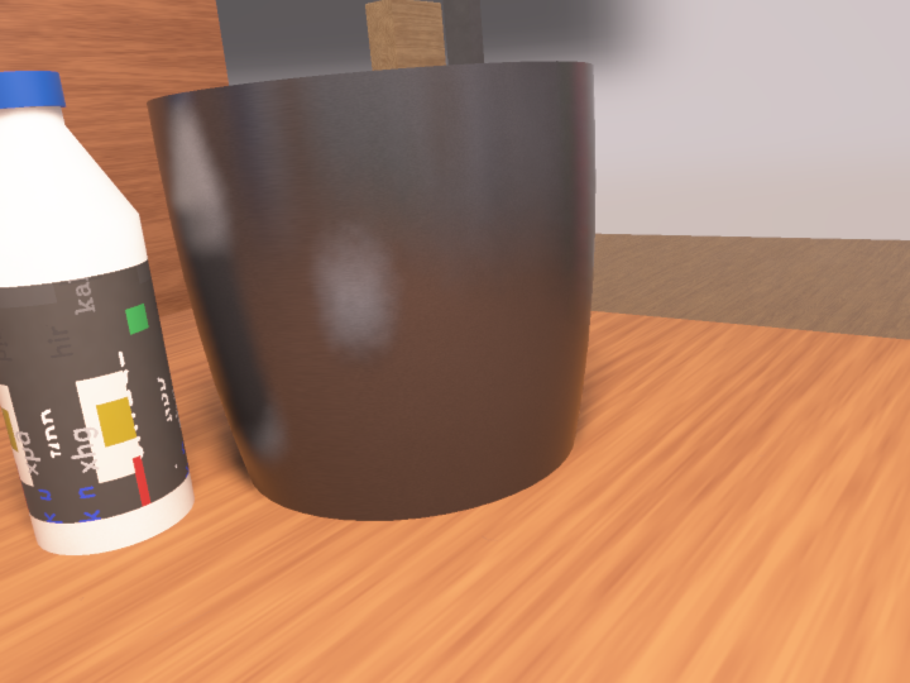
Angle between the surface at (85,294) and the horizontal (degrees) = 90 degrees
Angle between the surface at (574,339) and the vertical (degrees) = 6 degrees
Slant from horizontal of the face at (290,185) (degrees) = 89 degrees
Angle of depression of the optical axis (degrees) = 16 degrees
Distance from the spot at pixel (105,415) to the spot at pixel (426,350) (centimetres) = 13.5 centimetres
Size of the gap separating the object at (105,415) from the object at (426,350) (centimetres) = 1.2 centimetres
